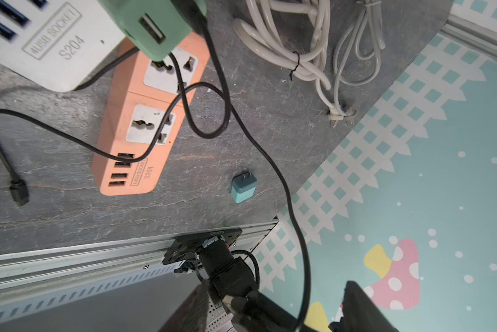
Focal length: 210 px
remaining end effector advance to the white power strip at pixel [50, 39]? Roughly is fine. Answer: Roughly 0.07 meters.
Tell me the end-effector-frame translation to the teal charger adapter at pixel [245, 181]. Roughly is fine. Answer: 0.05 meters to the left / 0.08 meters down / 0.27 meters forward.
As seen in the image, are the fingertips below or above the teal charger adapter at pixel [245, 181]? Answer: Below.
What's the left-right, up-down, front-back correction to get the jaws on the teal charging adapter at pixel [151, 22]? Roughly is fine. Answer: 0.06 meters to the left / 0.11 meters up / 0.06 meters forward.
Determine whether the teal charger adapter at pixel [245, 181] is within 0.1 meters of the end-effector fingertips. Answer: Nope.
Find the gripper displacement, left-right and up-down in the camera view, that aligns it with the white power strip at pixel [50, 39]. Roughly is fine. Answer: 0.12 meters to the left / 0.10 meters up.
